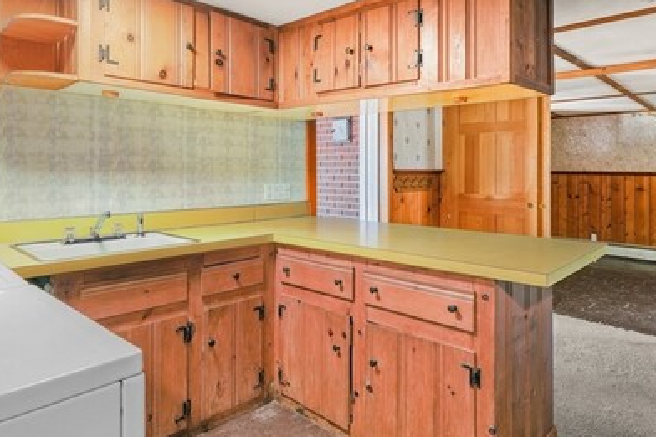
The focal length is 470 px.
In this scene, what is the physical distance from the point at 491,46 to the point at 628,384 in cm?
219

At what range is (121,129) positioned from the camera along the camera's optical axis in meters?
2.78

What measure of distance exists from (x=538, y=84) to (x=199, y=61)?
1818 mm

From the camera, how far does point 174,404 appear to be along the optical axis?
2.41 m

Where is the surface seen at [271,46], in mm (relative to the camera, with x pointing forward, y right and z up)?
(2953, -344, 1107)

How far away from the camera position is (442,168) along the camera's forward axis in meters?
4.43

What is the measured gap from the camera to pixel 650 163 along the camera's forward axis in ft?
19.7

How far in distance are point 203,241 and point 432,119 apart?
286 cm

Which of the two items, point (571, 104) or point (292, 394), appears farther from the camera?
point (571, 104)

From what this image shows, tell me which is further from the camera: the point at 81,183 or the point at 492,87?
the point at 81,183

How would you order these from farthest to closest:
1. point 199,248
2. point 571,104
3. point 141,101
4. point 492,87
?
point 571,104
point 141,101
point 199,248
point 492,87

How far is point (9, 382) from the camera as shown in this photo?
94 cm

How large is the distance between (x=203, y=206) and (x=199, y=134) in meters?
0.46

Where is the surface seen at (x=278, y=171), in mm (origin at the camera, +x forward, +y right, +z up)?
(3445, -335, 355)

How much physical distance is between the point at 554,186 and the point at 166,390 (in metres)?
6.35

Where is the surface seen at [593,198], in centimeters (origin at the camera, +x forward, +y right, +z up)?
(650, 398, 30)

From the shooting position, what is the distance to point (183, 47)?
258cm

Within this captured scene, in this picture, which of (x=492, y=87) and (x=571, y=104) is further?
(x=571, y=104)

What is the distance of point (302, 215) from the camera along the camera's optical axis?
3579 mm

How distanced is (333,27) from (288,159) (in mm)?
1145

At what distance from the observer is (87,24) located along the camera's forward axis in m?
2.26

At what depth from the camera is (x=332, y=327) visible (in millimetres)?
2356

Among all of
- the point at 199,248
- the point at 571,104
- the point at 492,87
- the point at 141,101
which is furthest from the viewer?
the point at 571,104
